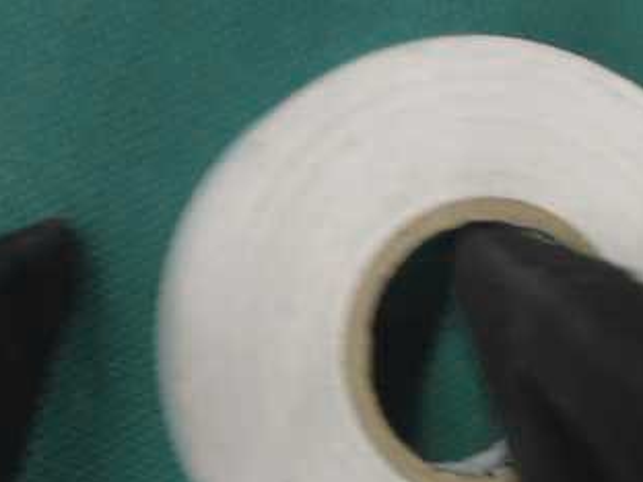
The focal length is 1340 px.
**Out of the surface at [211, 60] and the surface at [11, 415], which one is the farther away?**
surface at [211, 60]

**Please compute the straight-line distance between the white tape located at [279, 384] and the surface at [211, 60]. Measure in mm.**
45

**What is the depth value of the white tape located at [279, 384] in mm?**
154

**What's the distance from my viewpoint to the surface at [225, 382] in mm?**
152

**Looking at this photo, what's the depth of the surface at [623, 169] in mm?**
164

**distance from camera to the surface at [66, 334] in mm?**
168

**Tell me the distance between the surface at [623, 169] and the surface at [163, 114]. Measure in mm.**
58

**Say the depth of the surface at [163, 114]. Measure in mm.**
171

